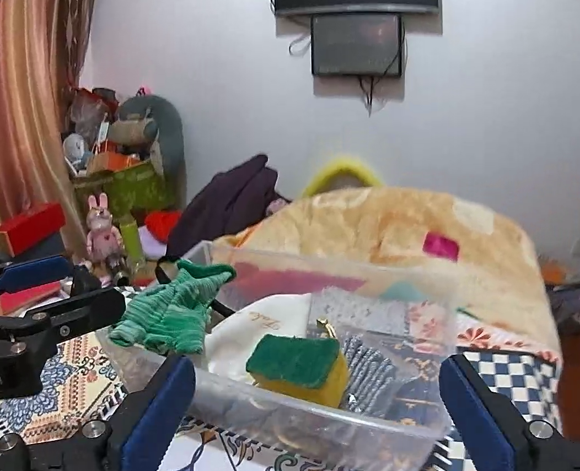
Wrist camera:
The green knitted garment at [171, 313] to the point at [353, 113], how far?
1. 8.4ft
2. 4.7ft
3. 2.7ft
2
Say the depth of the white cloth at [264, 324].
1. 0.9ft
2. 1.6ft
1
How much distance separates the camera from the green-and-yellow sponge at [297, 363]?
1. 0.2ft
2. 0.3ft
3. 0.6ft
3
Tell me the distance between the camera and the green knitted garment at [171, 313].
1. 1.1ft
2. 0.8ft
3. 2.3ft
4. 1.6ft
2
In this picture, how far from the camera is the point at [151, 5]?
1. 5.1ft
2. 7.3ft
1
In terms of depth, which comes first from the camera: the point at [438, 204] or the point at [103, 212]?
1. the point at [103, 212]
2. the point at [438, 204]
2
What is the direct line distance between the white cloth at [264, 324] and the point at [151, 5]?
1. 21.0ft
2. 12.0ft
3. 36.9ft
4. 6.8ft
4
